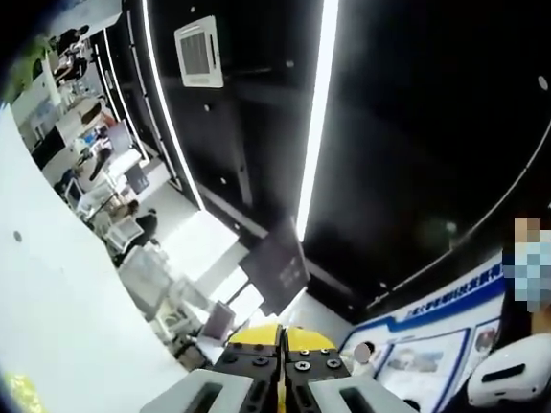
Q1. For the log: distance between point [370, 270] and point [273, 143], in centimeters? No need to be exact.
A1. Close to 245 centimeters.

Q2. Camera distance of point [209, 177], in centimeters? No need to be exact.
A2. Depth: 438 centimeters.

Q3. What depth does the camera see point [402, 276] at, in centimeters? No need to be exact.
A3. 250 centimeters, roughly.

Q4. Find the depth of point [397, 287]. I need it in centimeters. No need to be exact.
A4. 270 centimeters or so.

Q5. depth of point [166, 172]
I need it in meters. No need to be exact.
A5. It's 5.78 meters away.

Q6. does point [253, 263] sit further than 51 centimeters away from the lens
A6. yes

